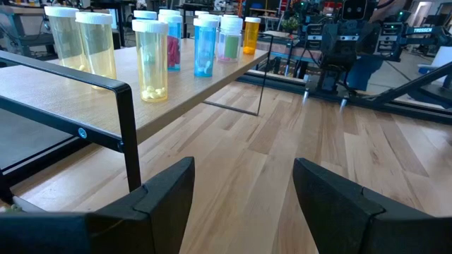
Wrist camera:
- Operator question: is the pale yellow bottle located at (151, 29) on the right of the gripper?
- No
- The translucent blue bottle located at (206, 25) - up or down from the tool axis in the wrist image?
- Up
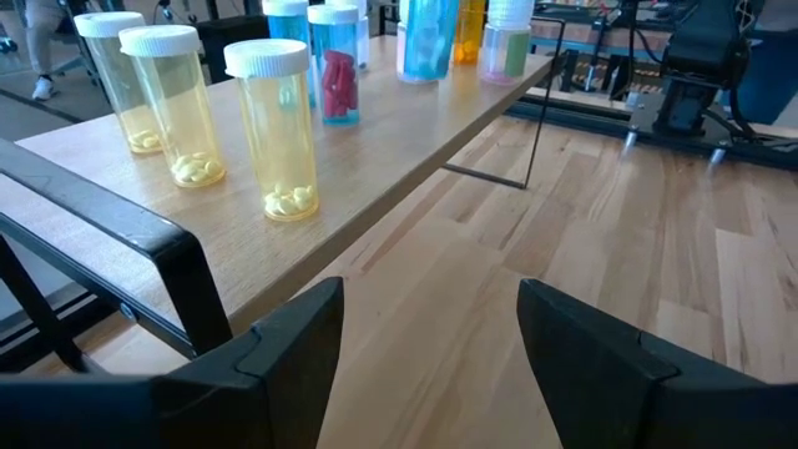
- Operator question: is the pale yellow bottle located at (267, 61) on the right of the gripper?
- No
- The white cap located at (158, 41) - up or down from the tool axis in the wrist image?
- Up
